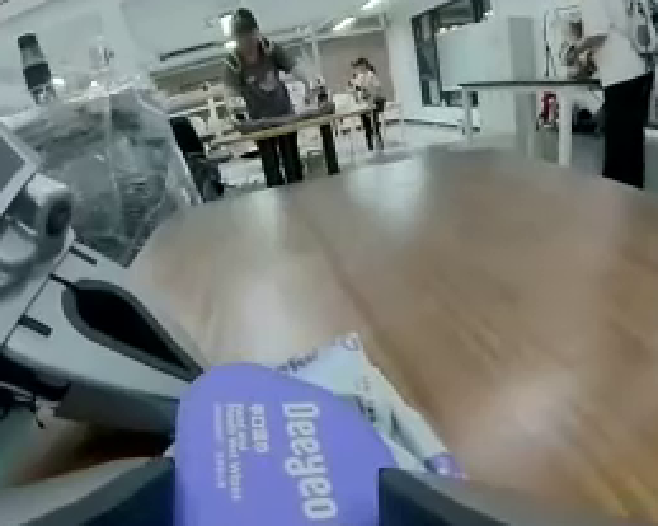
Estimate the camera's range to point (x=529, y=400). 19.1 centimeters
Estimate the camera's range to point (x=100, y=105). 79.7 centimeters
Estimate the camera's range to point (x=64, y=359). 13.7 centimeters
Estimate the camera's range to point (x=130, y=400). 15.3 centimeters
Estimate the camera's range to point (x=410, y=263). 34.3 centimeters
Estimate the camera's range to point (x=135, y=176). 94.2 centimeters
